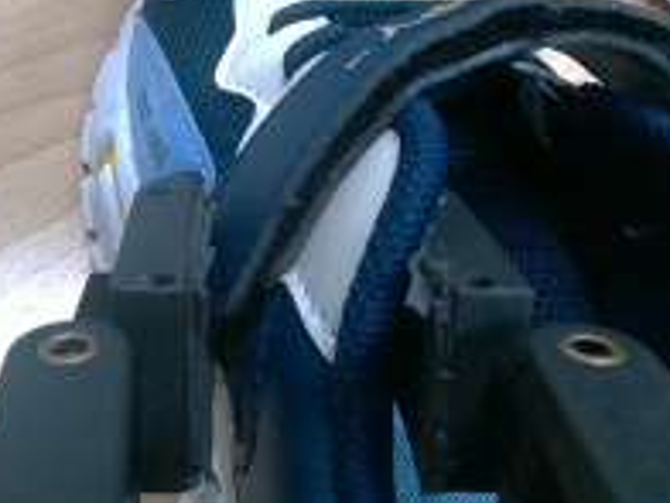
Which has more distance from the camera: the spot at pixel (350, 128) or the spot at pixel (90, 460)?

spot at pixel (350, 128)

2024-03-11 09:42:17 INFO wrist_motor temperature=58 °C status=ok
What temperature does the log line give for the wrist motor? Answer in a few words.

58 °C

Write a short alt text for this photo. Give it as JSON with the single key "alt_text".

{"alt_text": "Close-up of a robot gripper's dark jaws on either side of part of a navy and white shoe with a strap"}

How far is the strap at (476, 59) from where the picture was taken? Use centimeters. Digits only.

8.8

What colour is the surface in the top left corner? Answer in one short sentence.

It is a light brown, wood-like colour.

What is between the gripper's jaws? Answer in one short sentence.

Part of a shoe, including its strap and rounded fabric edge, is between the jaws.

